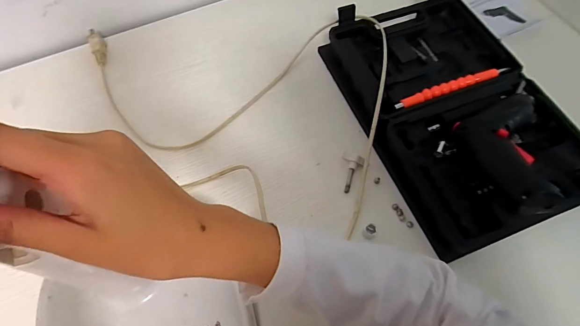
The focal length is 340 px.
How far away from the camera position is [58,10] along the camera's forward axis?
0.47 meters

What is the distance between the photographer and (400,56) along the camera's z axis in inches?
18.13

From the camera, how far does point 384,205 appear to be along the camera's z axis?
397mm

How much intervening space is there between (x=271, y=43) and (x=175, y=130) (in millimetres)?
205

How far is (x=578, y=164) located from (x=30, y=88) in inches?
27.75

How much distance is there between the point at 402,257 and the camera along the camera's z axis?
263 mm

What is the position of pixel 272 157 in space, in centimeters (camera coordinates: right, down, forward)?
(-2.1, -0.7, 41.9)

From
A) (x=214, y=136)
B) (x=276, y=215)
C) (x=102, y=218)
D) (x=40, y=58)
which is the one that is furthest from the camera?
(x=40, y=58)

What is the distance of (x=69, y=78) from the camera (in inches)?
18.72

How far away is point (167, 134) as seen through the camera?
0.44m

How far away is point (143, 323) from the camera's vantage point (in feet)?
1.00

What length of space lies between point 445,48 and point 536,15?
0.23 meters

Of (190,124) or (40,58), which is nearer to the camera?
(190,124)

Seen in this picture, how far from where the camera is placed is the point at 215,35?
536mm

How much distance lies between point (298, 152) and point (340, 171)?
57 millimetres

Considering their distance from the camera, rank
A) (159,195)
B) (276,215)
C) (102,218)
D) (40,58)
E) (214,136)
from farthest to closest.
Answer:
(40,58) > (214,136) > (276,215) > (159,195) > (102,218)

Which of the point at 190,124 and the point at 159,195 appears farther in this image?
the point at 190,124

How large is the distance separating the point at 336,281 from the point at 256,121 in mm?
270

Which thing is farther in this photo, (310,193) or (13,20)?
(13,20)

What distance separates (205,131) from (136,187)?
286mm

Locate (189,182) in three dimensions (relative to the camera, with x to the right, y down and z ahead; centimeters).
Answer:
(-12.1, 2.4, 40.8)

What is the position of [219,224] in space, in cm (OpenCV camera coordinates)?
(-4.2, 3.7, 20.0)

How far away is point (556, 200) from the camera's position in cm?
30.6
